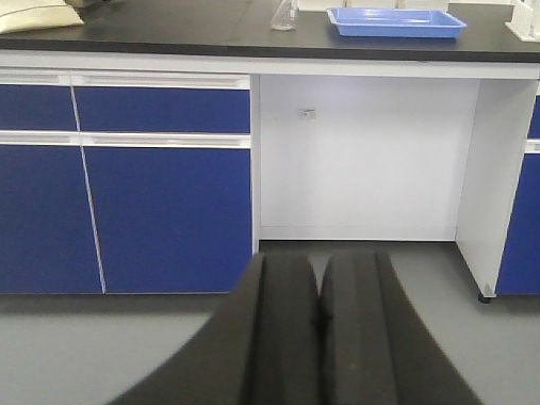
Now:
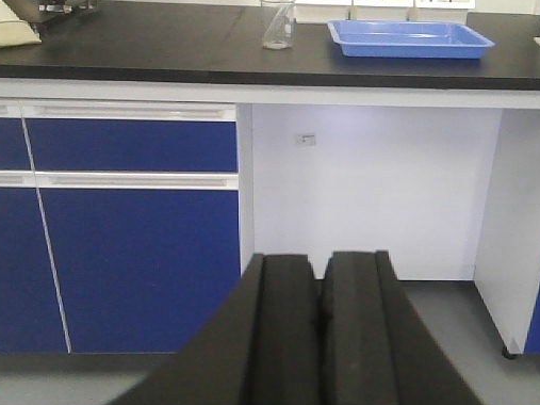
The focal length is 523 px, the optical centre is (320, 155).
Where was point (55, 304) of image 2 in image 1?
[94, 248]
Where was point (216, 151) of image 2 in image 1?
[233, 115]
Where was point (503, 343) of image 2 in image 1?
[479, 290]
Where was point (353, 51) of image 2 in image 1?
[348, 31]
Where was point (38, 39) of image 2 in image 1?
[81, 21]
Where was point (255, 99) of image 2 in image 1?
[265, 70]
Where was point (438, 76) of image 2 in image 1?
[417, 50]
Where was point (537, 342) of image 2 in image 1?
[506, 284]
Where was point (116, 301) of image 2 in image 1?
[146, 245]
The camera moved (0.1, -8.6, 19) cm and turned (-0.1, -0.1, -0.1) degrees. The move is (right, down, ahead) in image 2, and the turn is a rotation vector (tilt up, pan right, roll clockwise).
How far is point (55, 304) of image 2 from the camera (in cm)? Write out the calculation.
In image 1: (94, 248)
Lens distortion: small
With the camera's turn undone = (94, 248) rotated by (0.1, 0.1, 0.1) degrees = (95, 247)
Shift in y = 247 − 304 = -57 px
Pixels from centre = 247 − 155 = 92 px
Depth = (focal length × move down − pixels from centre × move ahead) ÷ shift = (523 × (-8.6) − 92 × 19) ÷ (-57) = (-4497.8 − 1748) ÷ (-57) = -6245.8 ÷ (-57) = 109.6 cm
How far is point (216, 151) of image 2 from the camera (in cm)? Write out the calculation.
In image 1: (233, 115)
Lens distortion: small
With the camera's turn undone = (233, 115) rotated by (0.1, 0.1, 0.1) degrees = (234, 114)
Shift in y = 114 − 151 = -37 px
Pixels from centre = 114 − 155 = -41 px
Depth = (focal length × move down − pixels from centre × move ahead) ÷ shift = (523 × (-8.6) − (-41) × 19) ÷ (-37) = (-4497.8 − (-779)) ÷ (-37) = -3718.8 ÷ (-37) = 100.5 cm
